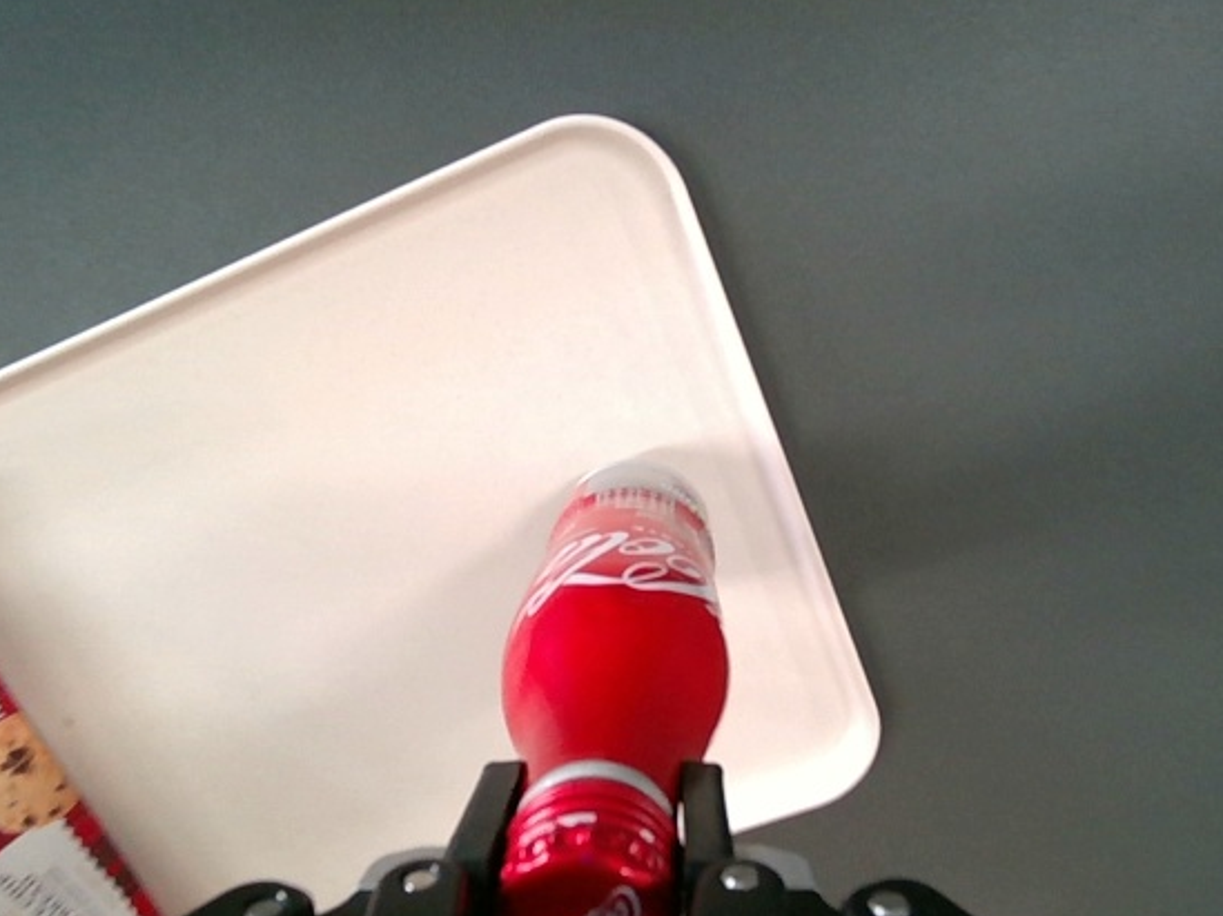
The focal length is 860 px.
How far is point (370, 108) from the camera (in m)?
0.28
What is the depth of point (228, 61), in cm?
27.2
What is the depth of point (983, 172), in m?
0.28
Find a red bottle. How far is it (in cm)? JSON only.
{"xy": [618, 651], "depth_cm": 17.1}
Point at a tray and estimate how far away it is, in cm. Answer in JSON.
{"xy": [255, 515], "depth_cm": 31.2}
